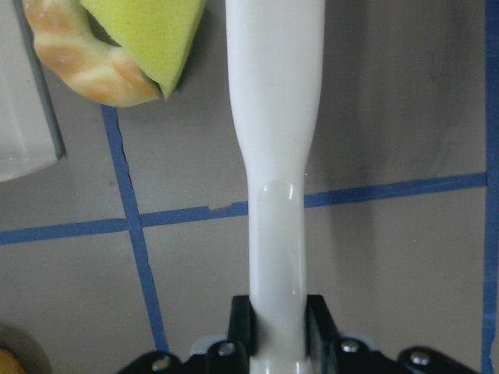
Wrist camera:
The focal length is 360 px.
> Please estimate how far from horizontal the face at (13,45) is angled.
approx. 6 degrees
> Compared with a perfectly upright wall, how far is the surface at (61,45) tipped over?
approx. 85 degrees
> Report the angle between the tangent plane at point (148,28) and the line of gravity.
approx. 84 degrees
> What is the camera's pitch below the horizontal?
approx. 75 degrees
